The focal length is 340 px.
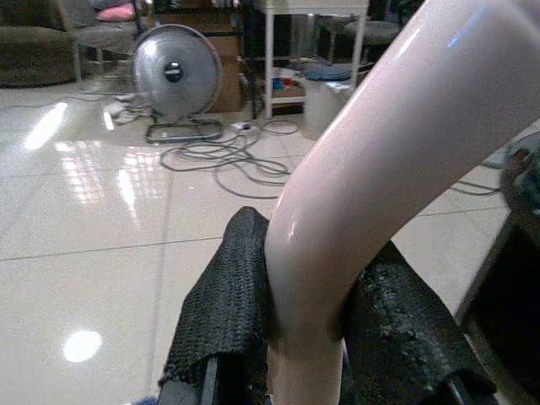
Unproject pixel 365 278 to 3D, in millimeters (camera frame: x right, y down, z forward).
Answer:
(18, 15, 66)

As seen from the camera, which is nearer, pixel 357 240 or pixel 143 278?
pixel 357 240

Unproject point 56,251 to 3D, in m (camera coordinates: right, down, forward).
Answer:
(-0.628, 0.151, 0.995)

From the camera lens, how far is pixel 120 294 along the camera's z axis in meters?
0.869

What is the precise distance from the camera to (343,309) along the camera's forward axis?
71 mm

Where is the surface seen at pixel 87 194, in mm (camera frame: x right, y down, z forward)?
(-672, -19, 1248)

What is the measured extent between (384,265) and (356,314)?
1.1 centimetres

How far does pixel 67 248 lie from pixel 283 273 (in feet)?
3.674

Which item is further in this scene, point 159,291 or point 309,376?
point 159,291

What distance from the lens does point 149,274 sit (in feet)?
3.036

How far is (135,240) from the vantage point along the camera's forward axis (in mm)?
1036

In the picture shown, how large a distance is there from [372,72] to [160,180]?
1.351 meters

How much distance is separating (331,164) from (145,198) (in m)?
1.249

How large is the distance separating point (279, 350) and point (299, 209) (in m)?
0.037

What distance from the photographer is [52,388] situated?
677mm

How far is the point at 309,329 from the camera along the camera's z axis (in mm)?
75

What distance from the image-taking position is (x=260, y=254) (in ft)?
0.250

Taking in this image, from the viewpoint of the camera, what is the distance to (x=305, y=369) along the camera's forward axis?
83mm

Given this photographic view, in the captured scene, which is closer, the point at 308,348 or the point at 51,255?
the point at 308,348

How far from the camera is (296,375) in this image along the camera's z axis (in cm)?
8.4

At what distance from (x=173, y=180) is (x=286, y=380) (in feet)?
4.296
